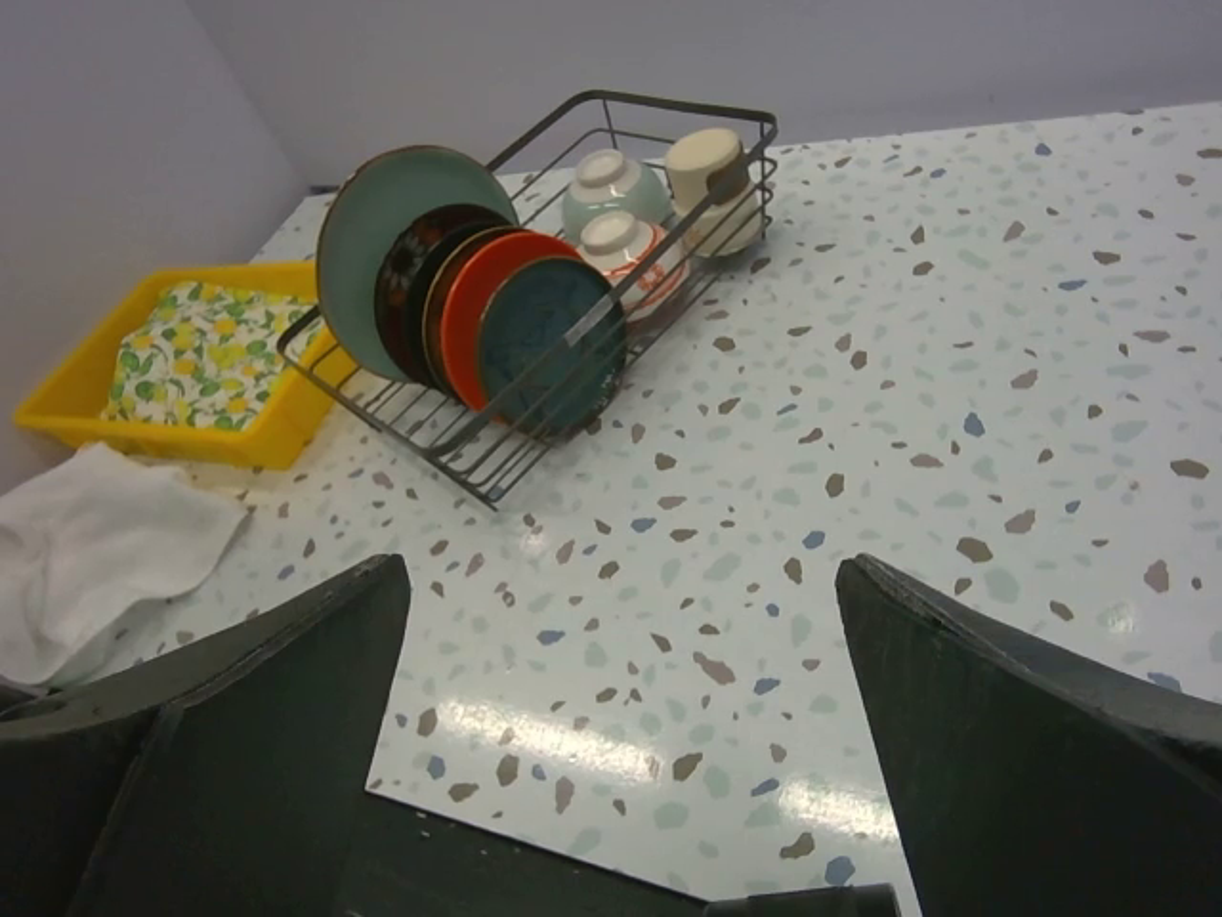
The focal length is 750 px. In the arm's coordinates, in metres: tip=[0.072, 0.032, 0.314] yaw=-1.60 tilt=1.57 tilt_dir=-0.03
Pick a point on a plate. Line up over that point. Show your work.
Plate: at (548, 295)
Going straight down, the gripper lands at: (813, 881)
Offset right in the picture: about -0.122 m
Offset up in the picture: about 0.382 m
Picture right, in the arm's axes = (cos(yaw), sin(yaw)) = (cos(-1.60), sin(-1.60)) = (-0.029, -1.000)
Picture up, in the arm's axes = (-sin(yaw), cos(yaw)) = (1.000, -0.029)
Move = offset right * picture right + offset up * picture up = -0.122 * (-0.029, -1.000) + 0.382 * (1.000, -0.029) = (0.386, 0.111) m
Goal = tip + move = (0.072, 0.032) + (0.386, 0.111) = (0.458, 0.143) m
Distance to move = sqrt(0.386^2 + 0.111^2) = 0.402 m
Lined up already (within 0.02 m)? 0.402 >= 0.02, so no
